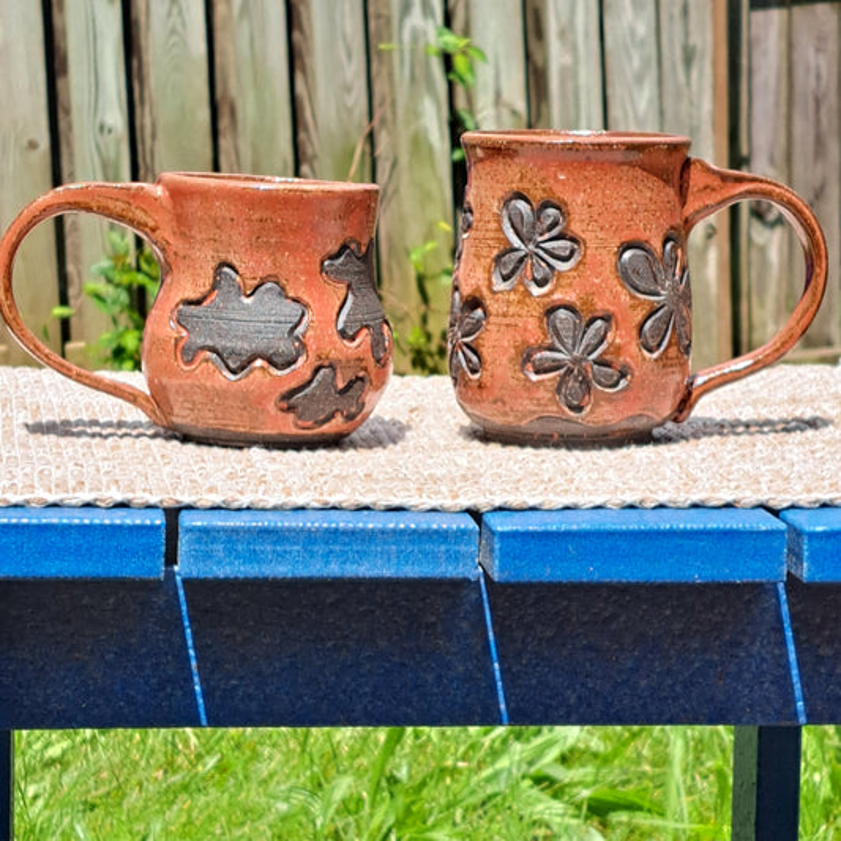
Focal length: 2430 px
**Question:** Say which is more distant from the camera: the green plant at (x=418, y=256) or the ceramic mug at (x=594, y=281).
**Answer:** The green plant.

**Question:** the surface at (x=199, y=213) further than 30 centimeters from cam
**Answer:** Yes.

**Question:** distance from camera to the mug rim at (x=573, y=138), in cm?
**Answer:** 84.7 centimeters.

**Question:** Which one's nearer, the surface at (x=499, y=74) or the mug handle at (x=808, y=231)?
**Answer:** The mug handle at (x=808, y=231).

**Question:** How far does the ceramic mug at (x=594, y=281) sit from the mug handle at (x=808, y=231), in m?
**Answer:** 0.086 meters.

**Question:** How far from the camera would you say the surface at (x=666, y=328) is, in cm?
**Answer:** 85.7 centimeters.

